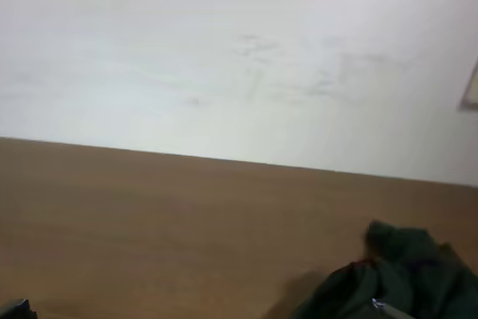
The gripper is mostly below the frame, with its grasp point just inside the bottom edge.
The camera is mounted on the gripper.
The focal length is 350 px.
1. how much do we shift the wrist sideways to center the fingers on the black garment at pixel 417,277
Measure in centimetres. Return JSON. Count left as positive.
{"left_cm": -18.5}
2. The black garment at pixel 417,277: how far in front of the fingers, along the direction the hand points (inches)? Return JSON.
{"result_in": 6.3}
